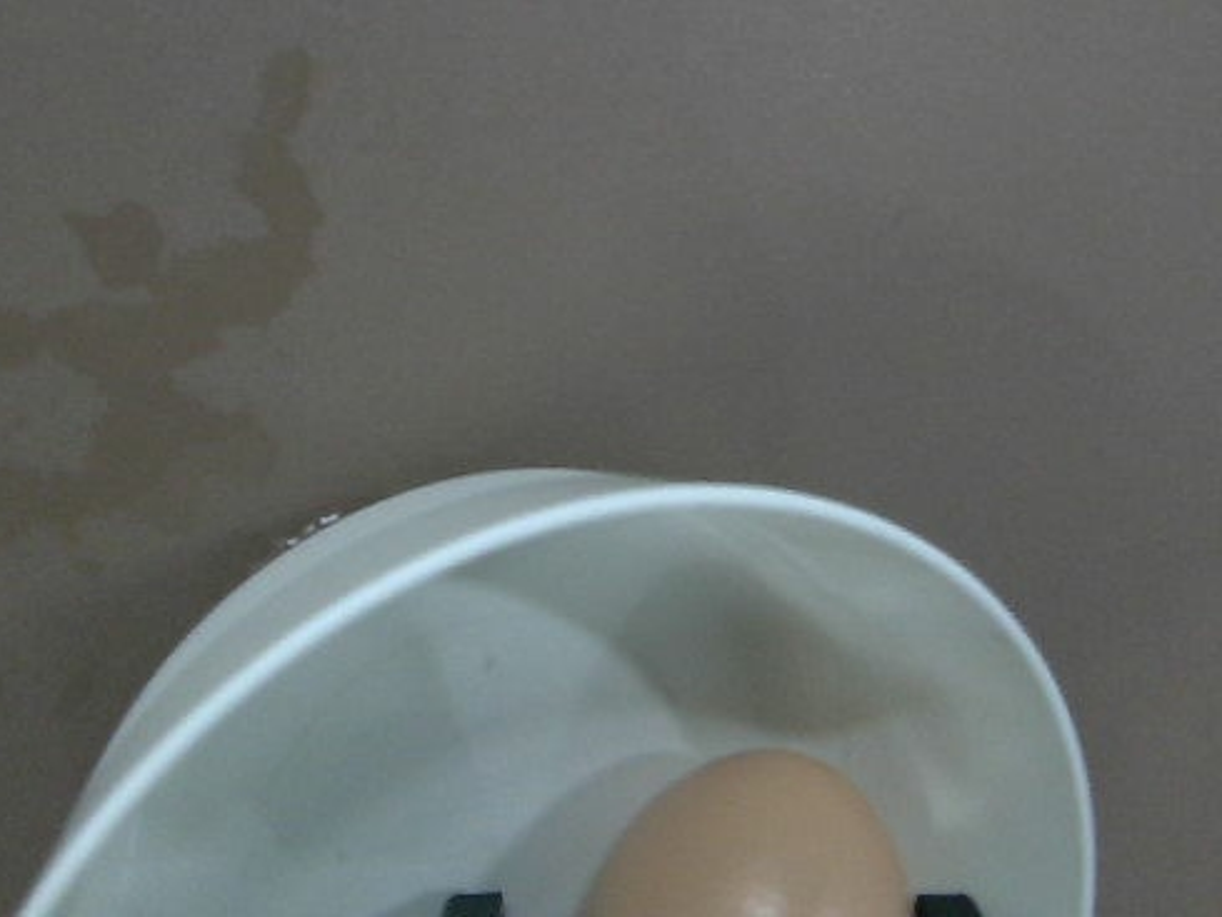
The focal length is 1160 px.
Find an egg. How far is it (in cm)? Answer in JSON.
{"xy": [758, 835], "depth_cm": 13.2}
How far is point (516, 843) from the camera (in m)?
0.154
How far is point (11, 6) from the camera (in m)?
0.131
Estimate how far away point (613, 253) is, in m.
0.159
